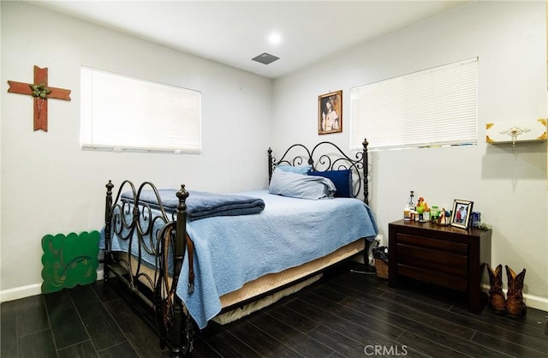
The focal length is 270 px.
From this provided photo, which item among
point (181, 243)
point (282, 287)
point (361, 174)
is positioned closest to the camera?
point (181, 243)

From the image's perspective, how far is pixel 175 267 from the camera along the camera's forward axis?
4.58 ft

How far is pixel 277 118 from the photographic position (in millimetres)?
4137

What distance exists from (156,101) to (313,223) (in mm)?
2212

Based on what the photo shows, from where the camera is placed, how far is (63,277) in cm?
237

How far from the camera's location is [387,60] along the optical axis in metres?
2.89

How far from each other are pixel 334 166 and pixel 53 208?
117 inches

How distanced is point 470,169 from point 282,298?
6.51 feet

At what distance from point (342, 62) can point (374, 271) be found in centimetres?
248

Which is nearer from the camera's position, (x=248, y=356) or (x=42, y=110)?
(x=248, y=356)

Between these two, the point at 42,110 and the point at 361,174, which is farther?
the point at 361,174

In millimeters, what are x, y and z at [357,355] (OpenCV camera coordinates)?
(485, 1023, 1543)

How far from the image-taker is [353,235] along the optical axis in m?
2.65

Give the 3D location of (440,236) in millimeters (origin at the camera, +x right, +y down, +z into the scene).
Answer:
(1357, 471, 2162)

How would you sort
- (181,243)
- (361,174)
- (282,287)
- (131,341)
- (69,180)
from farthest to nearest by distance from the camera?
(361,174)
(69,180)
(282,287)
(131,341)
(181,243)

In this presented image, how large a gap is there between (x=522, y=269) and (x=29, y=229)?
4.08 metres

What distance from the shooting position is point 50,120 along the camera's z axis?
2.36 m

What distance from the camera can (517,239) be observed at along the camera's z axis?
2.12 meters

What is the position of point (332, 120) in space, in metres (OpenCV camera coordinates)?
(0.75, -0.75, 3.40)

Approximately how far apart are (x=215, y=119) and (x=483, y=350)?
10.9 feet

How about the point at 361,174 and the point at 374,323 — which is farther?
the point at 361,174

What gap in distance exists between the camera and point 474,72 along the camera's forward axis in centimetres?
233

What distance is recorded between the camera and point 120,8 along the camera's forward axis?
7.66 ft
